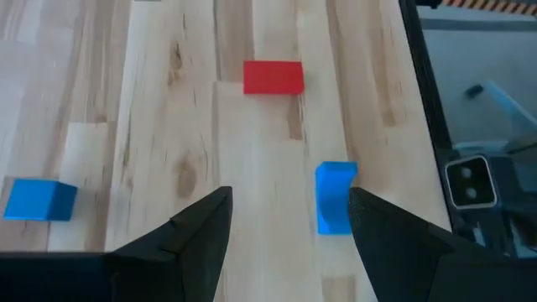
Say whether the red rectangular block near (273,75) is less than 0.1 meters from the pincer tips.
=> no
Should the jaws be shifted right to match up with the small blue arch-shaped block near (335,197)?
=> yes
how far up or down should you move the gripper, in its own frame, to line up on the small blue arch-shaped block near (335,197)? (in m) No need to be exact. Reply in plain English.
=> It's 0.06 meters down in the gripper's frame.
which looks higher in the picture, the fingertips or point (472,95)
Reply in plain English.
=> In the picture, point (472,95) appears higher than the fingertips.
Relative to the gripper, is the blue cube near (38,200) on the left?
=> yes
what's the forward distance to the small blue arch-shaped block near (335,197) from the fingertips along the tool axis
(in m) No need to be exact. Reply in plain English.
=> Roughly 0.12 meters.
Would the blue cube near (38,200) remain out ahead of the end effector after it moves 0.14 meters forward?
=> no
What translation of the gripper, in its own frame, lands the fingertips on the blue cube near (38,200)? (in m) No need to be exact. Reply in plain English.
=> It's 0.18 meters left, 0.05 meters down and 0.08 meters forward in the gripper's frame.
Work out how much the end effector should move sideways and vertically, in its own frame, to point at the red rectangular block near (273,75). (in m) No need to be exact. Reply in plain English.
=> Go 0.01 meters left and 0.04 meters up.
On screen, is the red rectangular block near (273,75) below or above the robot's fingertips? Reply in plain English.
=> In the camera image, the red rectangular block near (273,75) is above the robot's fingertips.
